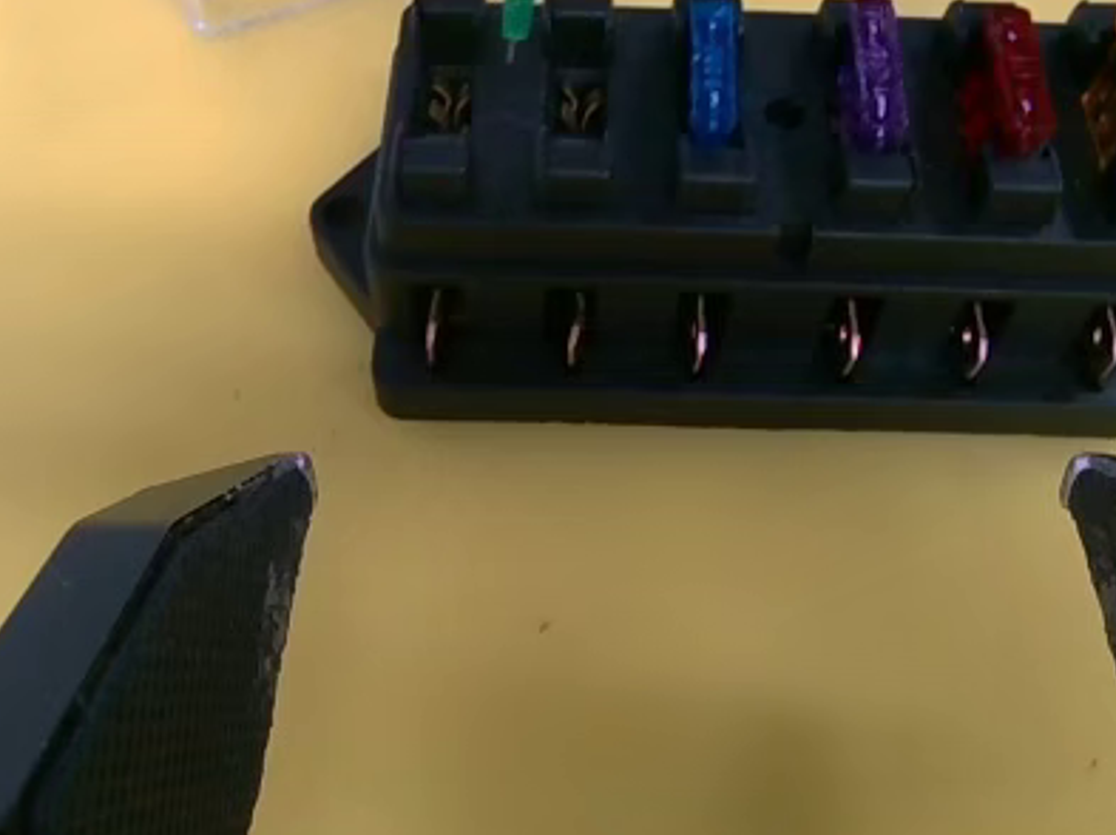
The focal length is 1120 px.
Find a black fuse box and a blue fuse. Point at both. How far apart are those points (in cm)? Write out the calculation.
Black fuse box: pixel (549, 257), depth ≈ 13.8 cm
Blue fuse: pixel (714, 15), depth ≈ 14.3 cm
Difference in the image plane ≈ 3.8 cm
Depth difference = 14.3 - 13.8 = 0.5 cm
Distance = √(difference in the image plane² + depth difference²) = √(3.8² + 0.5²) = 3.8 cm
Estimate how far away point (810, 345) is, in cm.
14.9
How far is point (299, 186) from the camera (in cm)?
17.7
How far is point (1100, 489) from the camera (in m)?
0.098
